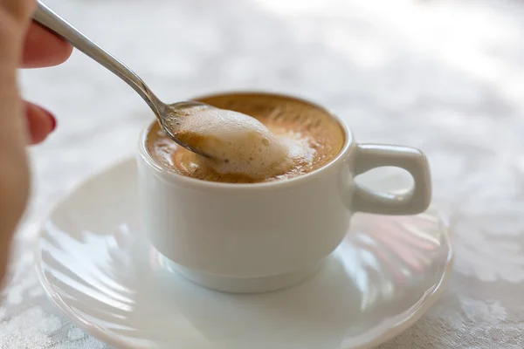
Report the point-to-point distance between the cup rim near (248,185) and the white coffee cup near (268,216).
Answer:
Around 1.1cm.
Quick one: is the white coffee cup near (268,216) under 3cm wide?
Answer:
No
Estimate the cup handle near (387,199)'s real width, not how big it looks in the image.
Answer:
I'd say 2.3cm.
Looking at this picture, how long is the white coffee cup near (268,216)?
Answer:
Roughly 8.4cm.
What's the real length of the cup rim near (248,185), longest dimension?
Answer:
Around 6.2cm long.
